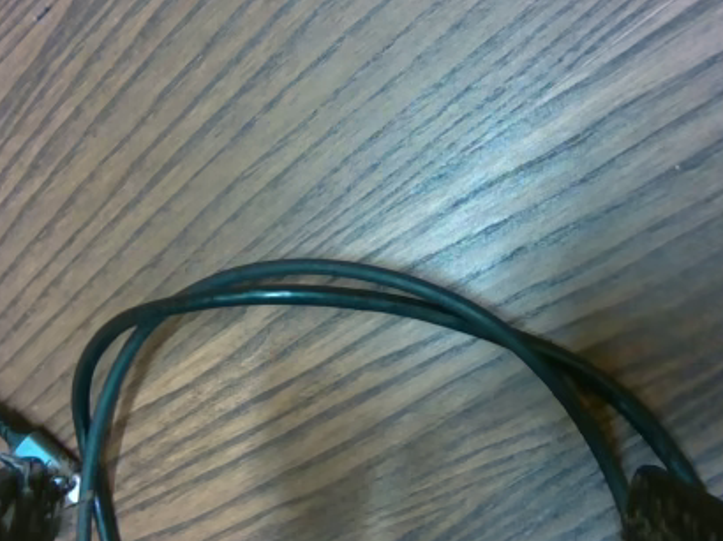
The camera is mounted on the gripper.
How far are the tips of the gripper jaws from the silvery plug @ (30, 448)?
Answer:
approx. 5.5 inches
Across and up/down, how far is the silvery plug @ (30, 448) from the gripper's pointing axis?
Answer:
4.1 inches to the left / 2.2 inches down
